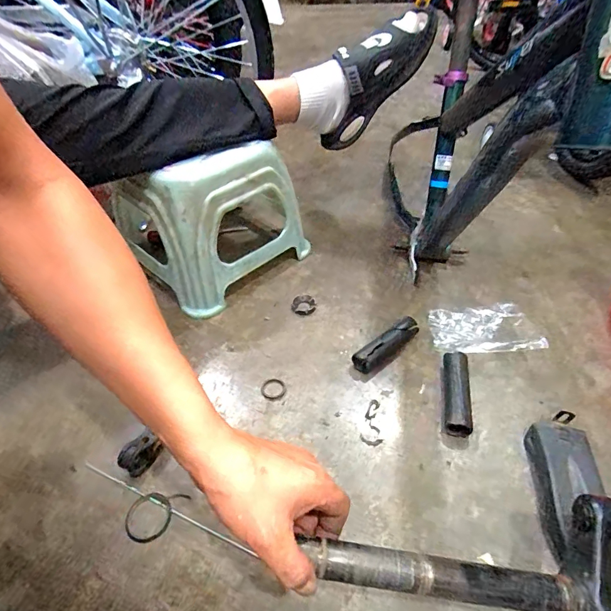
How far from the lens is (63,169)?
0.299 m

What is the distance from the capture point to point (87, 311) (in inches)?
11.20

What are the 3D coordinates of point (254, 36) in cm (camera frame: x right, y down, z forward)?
(-9.4, -49.6, 74.7)

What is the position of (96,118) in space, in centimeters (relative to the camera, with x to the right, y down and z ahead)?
(-27.9, -25.0, 54.4)

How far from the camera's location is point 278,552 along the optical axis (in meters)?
0.277

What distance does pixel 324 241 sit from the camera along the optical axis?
825mm

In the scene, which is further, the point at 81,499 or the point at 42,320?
the point at 81,499

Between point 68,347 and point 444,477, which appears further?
point 444,477

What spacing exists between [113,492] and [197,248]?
1.112ft

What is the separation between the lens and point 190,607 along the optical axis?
39.8cm

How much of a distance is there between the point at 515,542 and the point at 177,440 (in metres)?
0.372

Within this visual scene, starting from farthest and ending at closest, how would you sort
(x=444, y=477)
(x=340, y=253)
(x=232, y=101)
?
1. (x=340, y=253)
2. (x=232, y=101)
3. (x=444, y=477)

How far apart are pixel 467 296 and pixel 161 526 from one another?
0.566m

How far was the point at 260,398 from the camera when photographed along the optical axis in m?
0.557

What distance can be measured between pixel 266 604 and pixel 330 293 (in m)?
0.444

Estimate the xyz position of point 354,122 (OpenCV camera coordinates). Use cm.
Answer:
(8.9, -33.1, 73.4)

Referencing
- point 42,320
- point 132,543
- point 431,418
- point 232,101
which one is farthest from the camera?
point 232,101

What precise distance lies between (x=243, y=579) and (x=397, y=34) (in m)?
0.792

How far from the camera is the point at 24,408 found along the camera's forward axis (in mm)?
550

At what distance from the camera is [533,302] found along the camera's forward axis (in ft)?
2.257

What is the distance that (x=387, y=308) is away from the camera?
678 millimetres

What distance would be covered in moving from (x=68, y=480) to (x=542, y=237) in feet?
2.975
